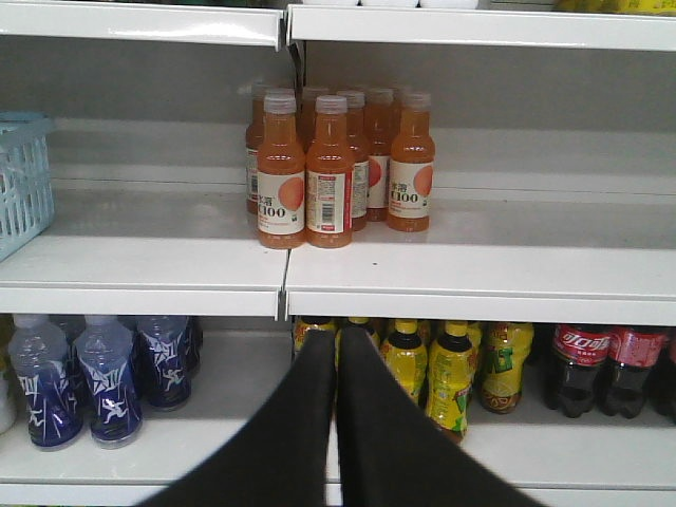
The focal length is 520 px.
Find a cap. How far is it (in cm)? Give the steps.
Location: (330, 105)
Endpoints: (316, 104), (346, 104)
Span in pixels = 346 - 316 = 30 px
Real span ~ 3.8 cm
Distance = focal length * real span / span in pixels = 520 * 3.8 / 30 = 65.9 cm
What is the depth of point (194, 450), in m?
0.760
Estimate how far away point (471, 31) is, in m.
0.483
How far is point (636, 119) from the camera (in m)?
0.868
